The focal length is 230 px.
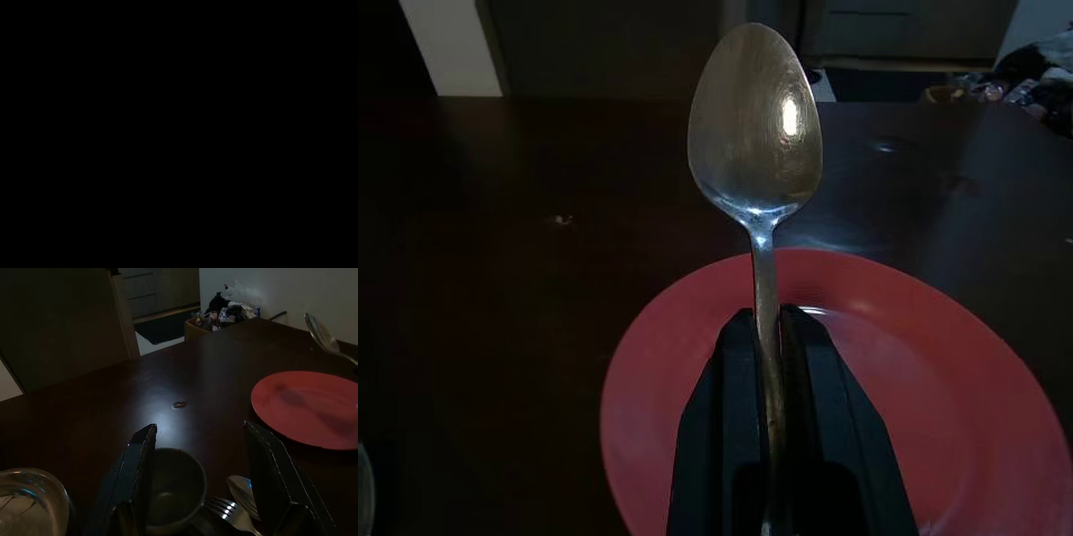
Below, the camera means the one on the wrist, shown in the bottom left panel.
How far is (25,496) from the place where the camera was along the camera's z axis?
0.269m

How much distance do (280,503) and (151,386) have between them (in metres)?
0.454

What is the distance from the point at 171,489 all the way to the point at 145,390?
26.3 cm

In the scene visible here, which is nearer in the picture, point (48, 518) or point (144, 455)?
point (144, 455)

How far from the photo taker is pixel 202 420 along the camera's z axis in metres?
0.401

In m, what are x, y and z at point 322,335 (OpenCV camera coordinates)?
(0.205, -0.094, 0.325)

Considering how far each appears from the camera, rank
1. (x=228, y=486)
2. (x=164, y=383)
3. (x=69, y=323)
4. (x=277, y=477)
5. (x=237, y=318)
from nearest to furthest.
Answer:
1. (x=277, y=477)
2. (x=228, y=486)
3. (x=164, y=383)
4. (x=69, y=323)
5. (x=237, y=318)

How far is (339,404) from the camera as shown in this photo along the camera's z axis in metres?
0.395

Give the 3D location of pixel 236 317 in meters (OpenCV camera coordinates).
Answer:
(0.368, -0.556, 1.499)

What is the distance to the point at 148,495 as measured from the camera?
3.28 inches

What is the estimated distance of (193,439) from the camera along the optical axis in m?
0.365

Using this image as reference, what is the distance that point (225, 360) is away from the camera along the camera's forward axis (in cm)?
57.7

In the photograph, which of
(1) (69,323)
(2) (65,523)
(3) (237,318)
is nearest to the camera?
(2) (65,523)

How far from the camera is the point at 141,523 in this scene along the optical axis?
0.073 meters

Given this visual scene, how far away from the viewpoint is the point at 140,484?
74mm

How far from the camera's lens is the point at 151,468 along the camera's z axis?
0.090 m

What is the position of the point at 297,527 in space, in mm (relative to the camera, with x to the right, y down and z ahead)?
(34, 37, 66)

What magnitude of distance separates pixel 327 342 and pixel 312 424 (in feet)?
0.421

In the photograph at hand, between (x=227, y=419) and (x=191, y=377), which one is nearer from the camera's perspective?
(x=227, y=419)

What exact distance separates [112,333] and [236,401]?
2.374 ft

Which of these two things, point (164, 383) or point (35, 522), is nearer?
point (35, 522)

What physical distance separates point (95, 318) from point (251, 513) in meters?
0.914

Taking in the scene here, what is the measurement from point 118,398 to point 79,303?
0.607 metres
